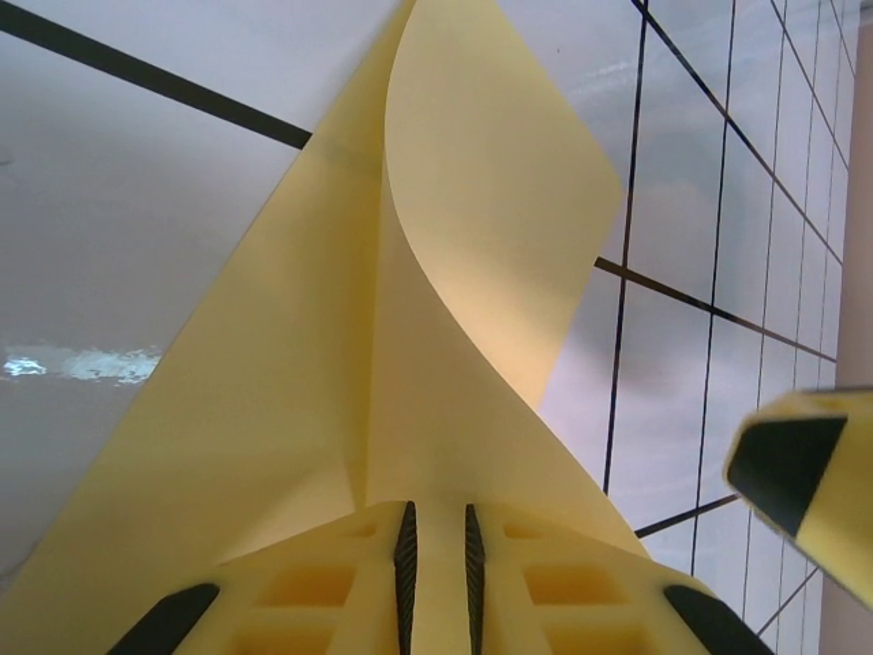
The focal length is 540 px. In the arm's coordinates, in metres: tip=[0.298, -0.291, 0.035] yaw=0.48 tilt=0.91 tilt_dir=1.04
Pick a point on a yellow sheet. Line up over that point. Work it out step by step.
Yellow sheet: pixel (362, 362)
Going straight down, the gripper lands at: (348, 493)
Error right in the image ≈ 0.004 m
Error up in the image ≈ 0.027 m
Image right, in the arm's axes = (cos(yaw), sin(yaw)) = (cos(0.48), sin(0.48)) = (0.887, 0.462)
Image up, in the arm's axes = (-sin(yaw), cos(yaw)) = (-0.462, 0.887)
Move = error right · image right + error up · image up = 0.004 · (0.887, 0.462) + 0.027 · (-0.462, 0.887) = (-0.009, 0.026) m
Goal = tip + move = (0.298, -0.291) + (-0.009, 0.026) = (0.289, -0.265) m
Distance to move = √((-0.009)² + 0.026²) = 0.028 m
Already lined up (within 0.02 m)? 0.028 ≥ 0.02, so no
